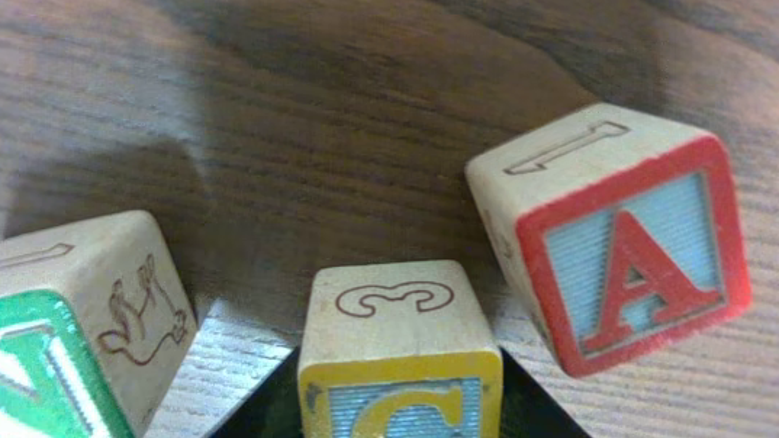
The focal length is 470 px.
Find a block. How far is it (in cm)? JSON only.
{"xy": [604, 190], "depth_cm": 6.1}
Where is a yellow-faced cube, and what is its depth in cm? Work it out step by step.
Pixel: (401, 364)
Endpoints: (301, 364), (501, 364)
Apparent span = 501 − 301 = 200 px
Actual span ≈ 2.9 cm
Distance = focal length × actual span / apparent span = 470 × 2.9 / 200 = 6.8 cm
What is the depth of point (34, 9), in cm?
7.6
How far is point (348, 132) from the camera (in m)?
0.086
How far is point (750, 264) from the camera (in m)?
0.102
